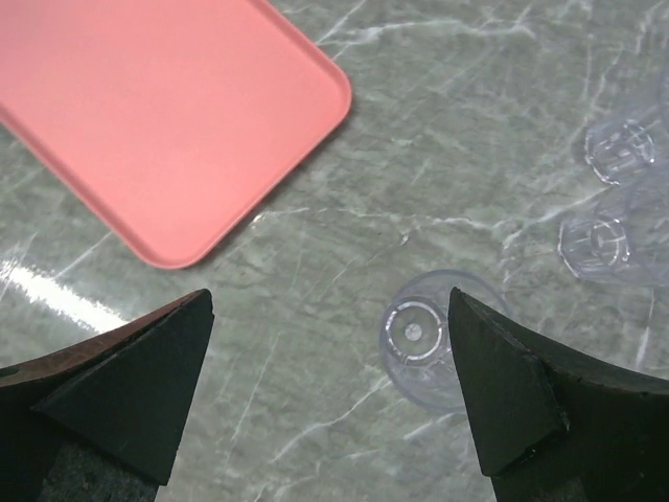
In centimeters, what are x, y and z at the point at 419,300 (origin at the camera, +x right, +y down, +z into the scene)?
(6.2, 4.2, 33.2)

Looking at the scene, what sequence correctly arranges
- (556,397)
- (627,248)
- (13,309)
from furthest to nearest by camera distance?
(627,248)
(13,309)
(556,397)

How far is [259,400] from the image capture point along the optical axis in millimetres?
315

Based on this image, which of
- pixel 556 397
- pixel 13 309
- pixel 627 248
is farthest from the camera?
pixel 627 248

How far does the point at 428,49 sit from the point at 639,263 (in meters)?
0.263

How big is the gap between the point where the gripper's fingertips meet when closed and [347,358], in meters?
0.187

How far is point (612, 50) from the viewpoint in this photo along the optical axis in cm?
37.8

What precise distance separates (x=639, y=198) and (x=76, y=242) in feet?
1.561

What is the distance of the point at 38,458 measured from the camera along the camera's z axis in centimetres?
6.6

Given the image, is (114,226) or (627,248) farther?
(627,248)

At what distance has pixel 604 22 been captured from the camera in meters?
0.381

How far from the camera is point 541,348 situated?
90 mm

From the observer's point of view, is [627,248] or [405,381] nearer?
[405,381]

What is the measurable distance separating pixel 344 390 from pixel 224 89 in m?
0.264

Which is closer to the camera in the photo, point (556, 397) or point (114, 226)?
point (556, 397)

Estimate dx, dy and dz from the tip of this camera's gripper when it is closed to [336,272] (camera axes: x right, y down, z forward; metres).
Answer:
(0.000, 0.001, 0.183)

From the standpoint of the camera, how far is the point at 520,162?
0.356 meters

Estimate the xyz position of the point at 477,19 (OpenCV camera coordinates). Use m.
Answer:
(0.123, -0.209, 0.371)

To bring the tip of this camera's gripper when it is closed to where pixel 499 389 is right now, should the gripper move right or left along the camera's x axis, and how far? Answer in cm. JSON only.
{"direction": "right", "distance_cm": 4.3}

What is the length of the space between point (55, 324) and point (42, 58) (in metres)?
0.218

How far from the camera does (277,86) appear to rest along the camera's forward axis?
345 millimetres

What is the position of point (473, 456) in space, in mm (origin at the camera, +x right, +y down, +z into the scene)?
(103, 164, 321)

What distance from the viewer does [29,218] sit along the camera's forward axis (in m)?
0.320

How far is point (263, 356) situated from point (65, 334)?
0.152 m

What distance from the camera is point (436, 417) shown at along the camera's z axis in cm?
32.3

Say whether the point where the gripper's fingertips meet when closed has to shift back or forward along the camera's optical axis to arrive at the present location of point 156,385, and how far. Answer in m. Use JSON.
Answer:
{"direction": "back", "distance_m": 0.044}

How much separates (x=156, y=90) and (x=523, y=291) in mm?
348
